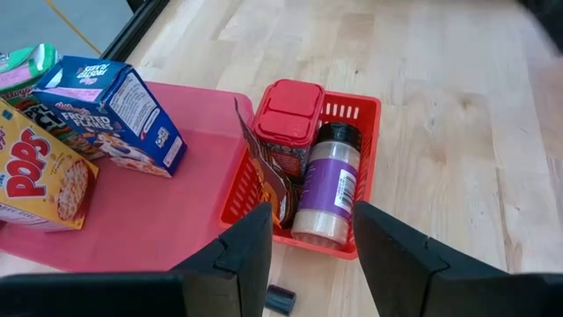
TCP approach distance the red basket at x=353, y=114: 19 cm
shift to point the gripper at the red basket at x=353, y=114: right 6 cm, then up 0 cm
